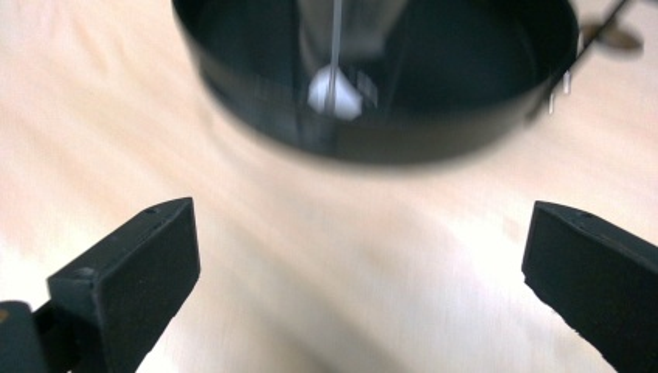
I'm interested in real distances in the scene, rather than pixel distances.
Next, the distance between the spot at pixel [641, 227] and the spot at pixel [497, 139]. around 82 mm
Next, the distance between the spot at pixel [514, 328] and the spot at pixel [269, 342]. around 103 mm
Next, the distance between the spot at pixel [163, 350] and the spot at pixel [408, 229]. around 117 mm
In terms of distance from the camera, does the spot at pixel [163, 350] exceed the spot at pixel [641, 227]? Yes or no? no
Is the spot at pixel [497, 139] in front of the spot at pixel [408, 229], as seen from the camera? Yes or no? no
Please tell me the depth of the spot at pixel [269, 342] as seen from the camera. around 135 mm
